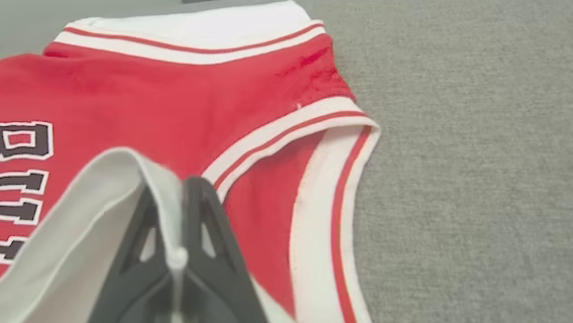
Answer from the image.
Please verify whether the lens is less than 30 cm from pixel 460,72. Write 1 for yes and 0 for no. 1
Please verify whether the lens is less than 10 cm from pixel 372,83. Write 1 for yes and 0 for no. 0
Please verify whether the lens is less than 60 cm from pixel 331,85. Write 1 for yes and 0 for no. 1
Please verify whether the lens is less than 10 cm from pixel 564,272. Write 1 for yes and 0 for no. 0
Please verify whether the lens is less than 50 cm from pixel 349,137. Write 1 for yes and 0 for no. 1
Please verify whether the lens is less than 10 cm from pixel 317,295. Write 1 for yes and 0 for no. 0
